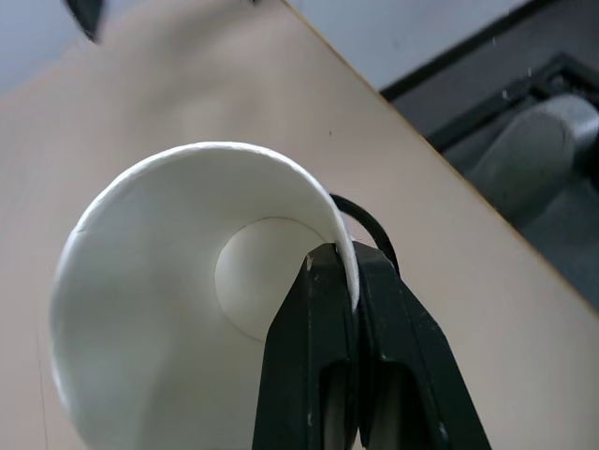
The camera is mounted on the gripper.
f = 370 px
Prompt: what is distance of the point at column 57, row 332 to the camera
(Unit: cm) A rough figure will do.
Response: About 8 cm.

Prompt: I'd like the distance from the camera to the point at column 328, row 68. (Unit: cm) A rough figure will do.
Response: Looks like 35 cm.

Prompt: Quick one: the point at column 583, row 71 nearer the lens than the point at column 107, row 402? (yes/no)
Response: No

